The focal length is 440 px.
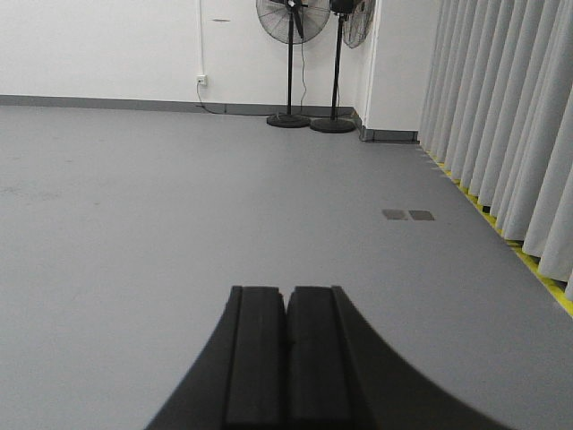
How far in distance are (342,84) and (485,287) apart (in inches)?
105.06

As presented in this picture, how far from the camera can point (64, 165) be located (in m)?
2.85

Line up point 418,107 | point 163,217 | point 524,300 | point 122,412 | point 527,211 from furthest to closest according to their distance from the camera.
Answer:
point 418,107, point 163,217, point 527,211, point 524,300, point 122,412

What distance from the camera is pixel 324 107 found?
4.12m

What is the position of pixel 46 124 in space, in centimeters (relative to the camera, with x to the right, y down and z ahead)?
(-195.1, -62.8, 368.5)

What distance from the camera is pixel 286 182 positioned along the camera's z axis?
8.766ft

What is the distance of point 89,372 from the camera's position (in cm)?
130.0

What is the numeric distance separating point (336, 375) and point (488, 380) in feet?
4.69

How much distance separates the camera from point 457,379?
1.31 meters

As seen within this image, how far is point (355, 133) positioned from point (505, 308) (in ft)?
7.43

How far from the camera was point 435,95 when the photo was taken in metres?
3.05

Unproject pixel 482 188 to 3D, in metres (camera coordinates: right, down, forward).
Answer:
(1.013, -0.067, 2.303)

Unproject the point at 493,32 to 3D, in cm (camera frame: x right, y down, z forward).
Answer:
(107.0, -86.6, 230.3)

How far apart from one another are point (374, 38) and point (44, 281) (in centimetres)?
262.9

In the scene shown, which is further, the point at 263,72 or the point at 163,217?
the point at 263,72

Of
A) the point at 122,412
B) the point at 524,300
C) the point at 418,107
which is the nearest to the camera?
the point at 122,412

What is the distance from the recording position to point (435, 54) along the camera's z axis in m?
3.11

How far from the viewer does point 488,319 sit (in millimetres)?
1567

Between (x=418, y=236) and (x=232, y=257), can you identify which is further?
(x=418, y=236)

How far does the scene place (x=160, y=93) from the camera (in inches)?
163.63

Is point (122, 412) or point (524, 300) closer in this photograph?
point (122, 412)

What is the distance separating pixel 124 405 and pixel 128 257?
0.77 m

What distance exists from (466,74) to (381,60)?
0.81 metres
